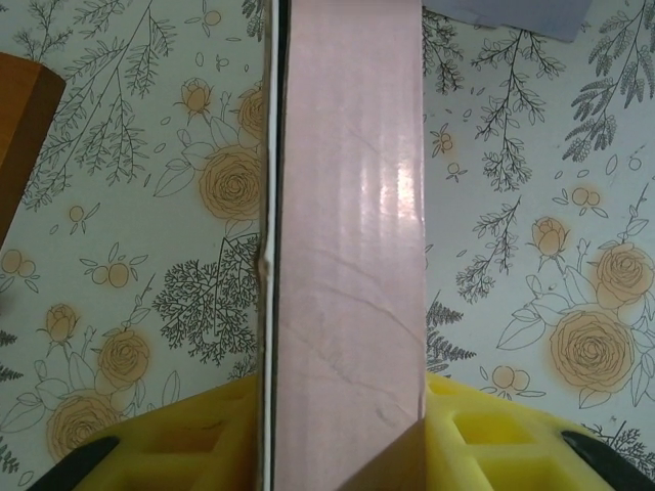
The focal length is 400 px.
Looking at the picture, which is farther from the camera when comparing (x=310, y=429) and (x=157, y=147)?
(x=157, y=147)

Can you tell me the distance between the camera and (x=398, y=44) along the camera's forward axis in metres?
0.071

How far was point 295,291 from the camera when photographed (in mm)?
62

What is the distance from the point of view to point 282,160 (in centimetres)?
6.4

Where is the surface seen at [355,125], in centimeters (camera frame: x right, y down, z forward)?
(0.4, -2.0, 6.7)

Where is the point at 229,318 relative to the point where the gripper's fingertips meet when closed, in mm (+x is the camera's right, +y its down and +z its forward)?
(-53, 2, 108)

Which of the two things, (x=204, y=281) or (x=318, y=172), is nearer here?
(x=318, y=172)

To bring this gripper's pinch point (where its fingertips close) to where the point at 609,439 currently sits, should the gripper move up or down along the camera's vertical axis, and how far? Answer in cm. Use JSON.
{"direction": "down", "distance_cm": 5.6}

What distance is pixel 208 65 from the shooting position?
0.723ft

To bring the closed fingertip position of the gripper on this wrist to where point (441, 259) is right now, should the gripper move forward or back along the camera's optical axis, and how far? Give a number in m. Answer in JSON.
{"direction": "forward", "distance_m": 0.105}

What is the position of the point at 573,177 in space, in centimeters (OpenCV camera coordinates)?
(12.3, -3.5, 20.0)

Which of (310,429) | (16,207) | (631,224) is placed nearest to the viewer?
(310,429)

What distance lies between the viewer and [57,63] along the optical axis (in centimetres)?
22.6

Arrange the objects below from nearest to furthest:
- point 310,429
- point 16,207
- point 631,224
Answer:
point 310,429 → point 631,224 → point 16,207

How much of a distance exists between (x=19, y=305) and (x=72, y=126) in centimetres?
10.1

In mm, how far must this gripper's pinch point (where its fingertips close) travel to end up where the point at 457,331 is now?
117

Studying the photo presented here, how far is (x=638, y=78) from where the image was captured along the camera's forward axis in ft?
0.669

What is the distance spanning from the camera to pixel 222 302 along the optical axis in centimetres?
20.3

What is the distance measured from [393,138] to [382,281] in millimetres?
25

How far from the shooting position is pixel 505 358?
19.1cm

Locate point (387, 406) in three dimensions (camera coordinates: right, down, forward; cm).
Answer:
(0.9, 2.6, 6.3)

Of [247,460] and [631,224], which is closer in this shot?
[247,460]

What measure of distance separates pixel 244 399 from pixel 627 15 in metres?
0.265

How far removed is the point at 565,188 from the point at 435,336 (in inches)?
3.91

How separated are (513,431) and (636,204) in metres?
0.184

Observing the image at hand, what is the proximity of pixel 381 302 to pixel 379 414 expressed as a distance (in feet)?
0.058

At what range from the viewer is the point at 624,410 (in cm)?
18.5
